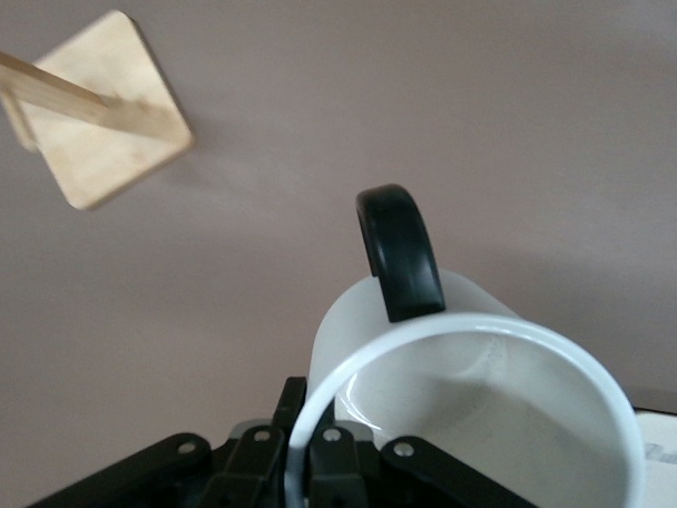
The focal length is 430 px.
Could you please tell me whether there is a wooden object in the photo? Yes, there is.
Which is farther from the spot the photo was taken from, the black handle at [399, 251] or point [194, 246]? point [194, 246]
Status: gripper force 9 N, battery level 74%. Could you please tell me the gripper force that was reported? The reported gripper force is 9 N.
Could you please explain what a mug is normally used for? A mug is normally used for drinking beverages such as coffee or tea.
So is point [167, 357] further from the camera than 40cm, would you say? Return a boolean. true
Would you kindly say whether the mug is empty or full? It looks empty.
